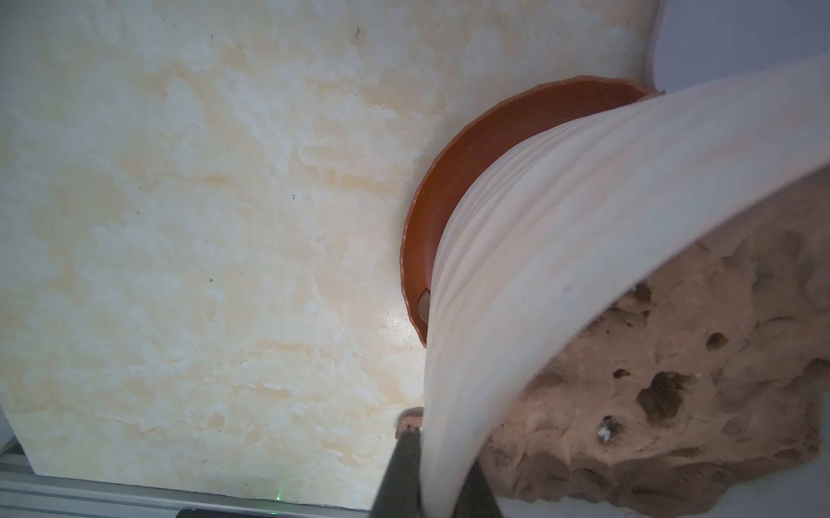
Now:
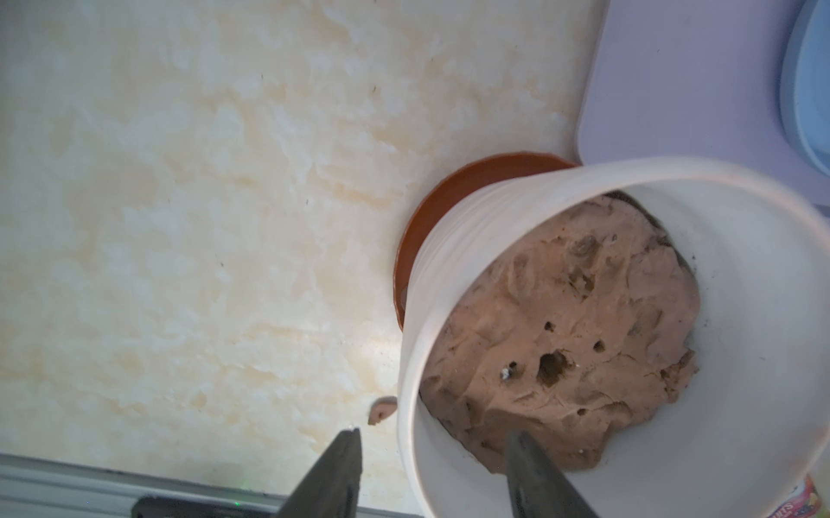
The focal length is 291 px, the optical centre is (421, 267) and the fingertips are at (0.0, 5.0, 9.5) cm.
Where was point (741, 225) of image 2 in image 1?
out of view
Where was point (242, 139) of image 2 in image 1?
[204, 127]
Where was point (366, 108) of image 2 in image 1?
[350, 61]
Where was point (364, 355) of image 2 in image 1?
[384, 365]
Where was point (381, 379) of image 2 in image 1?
[406, 390]
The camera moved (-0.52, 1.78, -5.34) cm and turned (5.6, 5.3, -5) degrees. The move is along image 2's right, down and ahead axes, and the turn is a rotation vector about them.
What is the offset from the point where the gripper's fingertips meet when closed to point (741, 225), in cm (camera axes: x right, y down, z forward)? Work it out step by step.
Match in image 1: out of view, so can't triangulate
Depth by eye ~ 12.1 cm
Right of the camera = (x - centre x) * depth / focal length = (741 - 421) * 12.1 / 291 = 13.3 cm
Down from the camera = (y - centre y) * depth / focal length = (225 - 267) * 12.1 / 291 = -1.7 cm
From the fingertips = (right, down, depth) - fingertips = (13.3, -1.7, 12.1) - (0.0, 5.0, 9.5) = (13.3, -6.7, 2.6) cm
Between the fingers? no
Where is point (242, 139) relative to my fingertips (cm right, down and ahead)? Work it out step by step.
Match in image 1: (204, 127)
Lens distortion: small
With the camera's turn undone = (204, 127) rotated by (-5.6, -5.3, 5) degrees = (183, 132)
Disparity in x = 183 - 242 = -59 px
Pixels from centre = 183 - 421 = -238 px
Depth = (focal length * move right - pixels from centre * move ahead) / disparity = (291 * (-0.52) - (-238) * (-5.34)) / (-59) = (-151.32 - 1270.92) / (-59) = -1422.24 / (-59) = 24.1 cm
Right of the camera ~ -14.9 cm
Down from the camera ~ -10.0 cm
From the fingertips = (right, down, depth) - fingertips = (-14.9, -10.0, 24.1) - (0.0, 5.0, 9.5) = (-14.9, -15.0, 14.6) cm
Between the fingers? no
